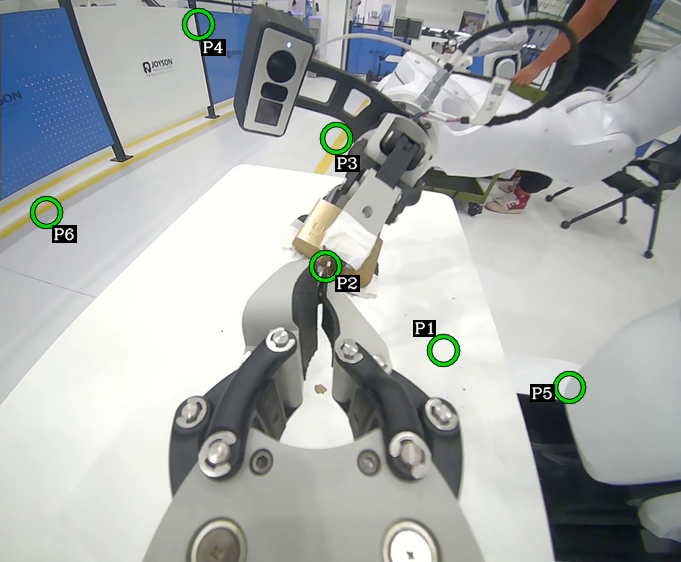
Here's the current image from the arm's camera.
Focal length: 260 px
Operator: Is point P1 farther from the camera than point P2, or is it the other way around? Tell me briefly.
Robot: Point P1 is deeper.
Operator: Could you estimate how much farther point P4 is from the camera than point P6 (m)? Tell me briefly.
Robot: It's 0.87 metres deeper.
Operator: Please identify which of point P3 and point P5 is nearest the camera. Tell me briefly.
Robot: Point P5, I think.
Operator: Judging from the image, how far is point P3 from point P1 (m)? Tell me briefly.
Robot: ~3.08 metres
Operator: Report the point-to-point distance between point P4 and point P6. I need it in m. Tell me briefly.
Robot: I'd say 2.41 metres.
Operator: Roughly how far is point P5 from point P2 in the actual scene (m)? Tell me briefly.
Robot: About 0.46 metres, straight-line.
